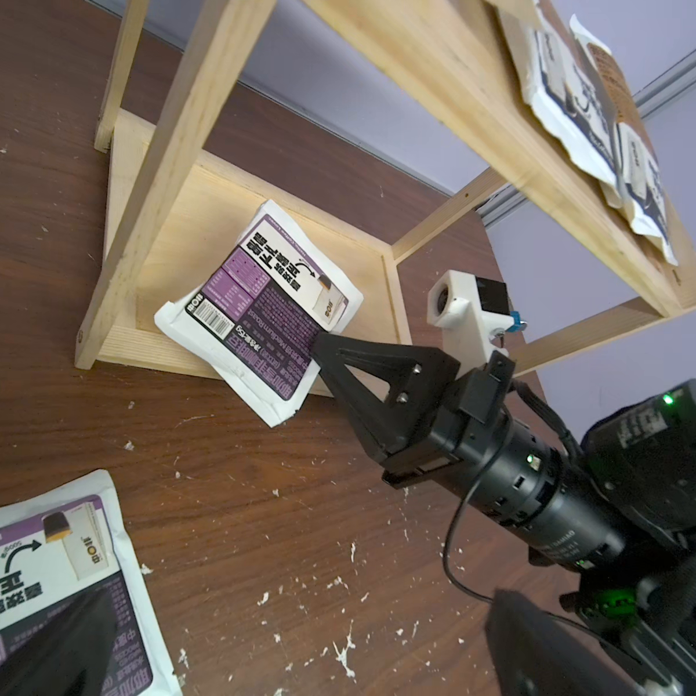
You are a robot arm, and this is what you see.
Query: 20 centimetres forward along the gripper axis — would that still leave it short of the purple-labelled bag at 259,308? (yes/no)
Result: no
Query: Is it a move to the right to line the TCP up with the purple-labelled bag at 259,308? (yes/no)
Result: no
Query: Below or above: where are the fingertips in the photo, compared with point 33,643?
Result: above
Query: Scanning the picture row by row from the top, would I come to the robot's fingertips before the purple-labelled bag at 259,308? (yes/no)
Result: no
